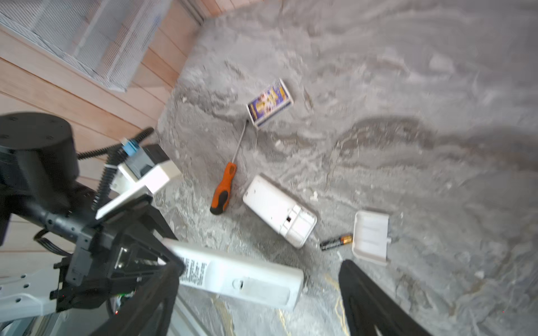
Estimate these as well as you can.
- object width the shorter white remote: 5.8 cm
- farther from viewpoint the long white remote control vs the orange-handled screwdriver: the orange-handled screwdriver
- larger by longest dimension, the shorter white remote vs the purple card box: the shorter white remote
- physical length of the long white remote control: 13.8 cm
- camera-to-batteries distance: 25.5 cm
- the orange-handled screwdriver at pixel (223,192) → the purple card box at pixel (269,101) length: 19.1 cm
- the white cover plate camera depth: 24.0 cm
